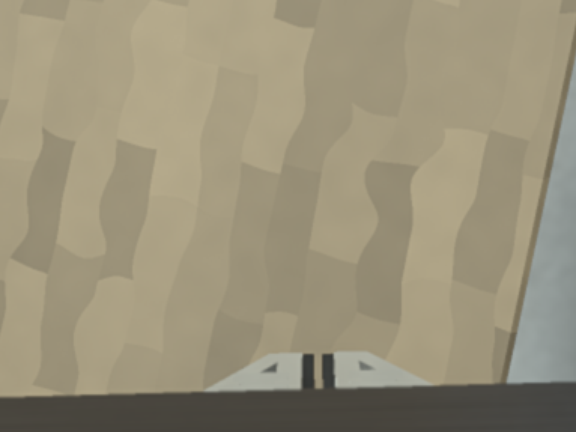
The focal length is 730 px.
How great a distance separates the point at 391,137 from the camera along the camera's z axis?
0.697 ft

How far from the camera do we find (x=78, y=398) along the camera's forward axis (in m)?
0.050

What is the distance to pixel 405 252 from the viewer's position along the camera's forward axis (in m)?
0.213

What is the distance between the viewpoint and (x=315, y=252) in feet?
0.723

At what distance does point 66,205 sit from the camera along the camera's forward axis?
240 mm

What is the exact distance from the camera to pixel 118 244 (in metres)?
0.236

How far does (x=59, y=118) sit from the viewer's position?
239mm
